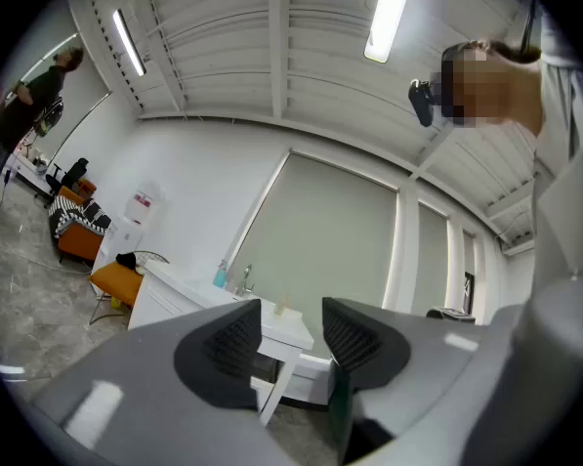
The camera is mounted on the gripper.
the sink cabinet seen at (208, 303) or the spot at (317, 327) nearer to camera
sink cabinet seen at (208, 303)
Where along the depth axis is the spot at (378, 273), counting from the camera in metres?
1.38
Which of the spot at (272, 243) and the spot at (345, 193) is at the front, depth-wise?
spot at (272, 243)
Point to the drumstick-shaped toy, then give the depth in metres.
No drumstick-shaped toy visible
